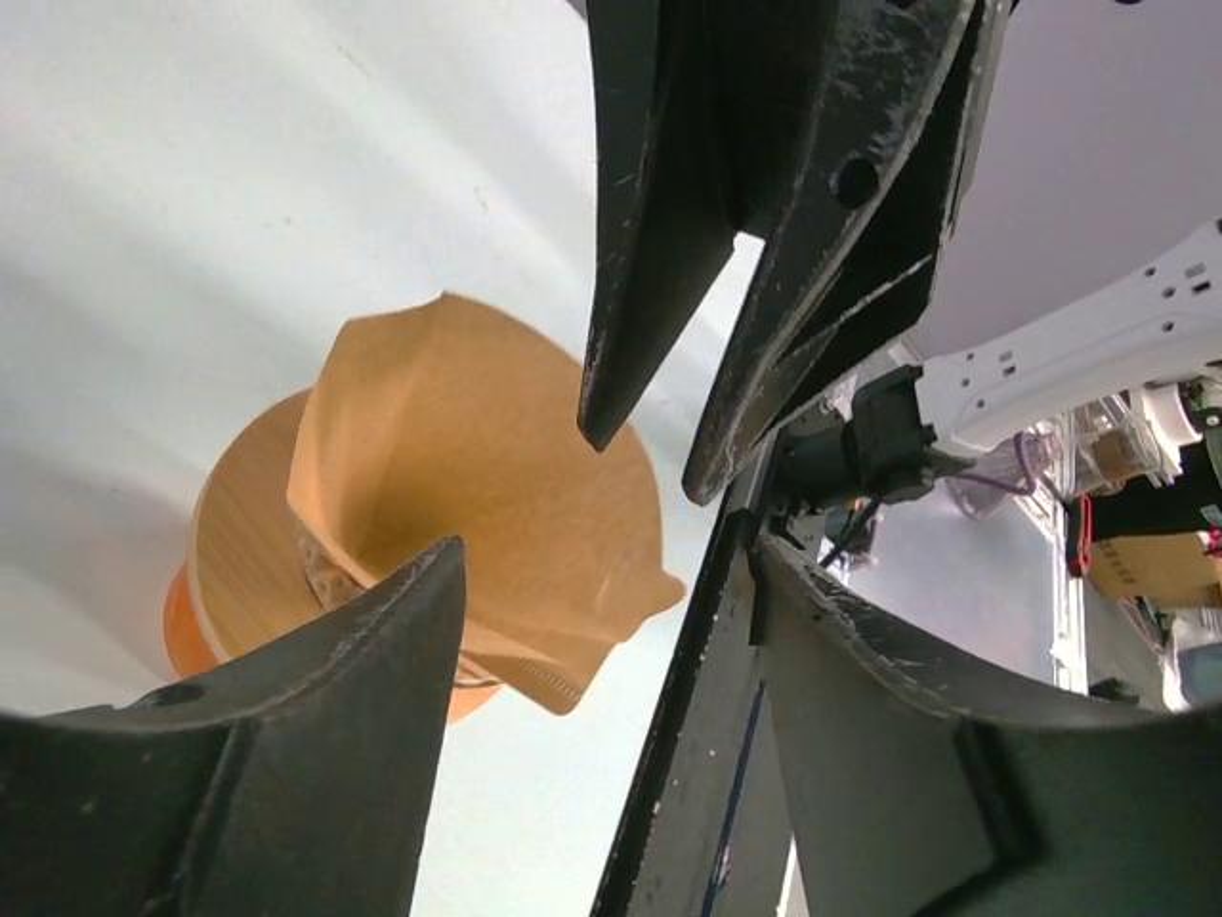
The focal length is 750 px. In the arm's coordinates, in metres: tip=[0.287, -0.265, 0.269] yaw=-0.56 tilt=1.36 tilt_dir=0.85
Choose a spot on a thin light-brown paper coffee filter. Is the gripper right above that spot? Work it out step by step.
Thin light-brown paper coffee filter: at (440, 421)
Going straight down, the gripper lands at: (269, 692)
Gap right in the image ≈ -0.006 m (measured parallel to the ground, though from here the point appears right of the landing spot)
Gap up in the image ≈ 0.061 m
Image right, in the arm's axes = (cos(yaw), sin(yaw)) = (cos(-0.56), sin(-0.56)) = (0.847, -0.531)
Image up, in the arm's axes = (-sin(yaw), cos(yaw)) = (0.531, 0.847)
Move = gap right × image right + gap up × image up = -0.006 × (0.847, -0.531) + 0.061 × (0.531, 0.847) = (0.027, 0.055) m
New position = tip + move = (0.287, -0.265) + (0.027, 0.055) = (0.314, -0.210) m
Length of the move = √(0.027² + 0.055²) = 0.061 m
Lined up (within 0.02 m)? 0.061 ≥ 0.02, so no
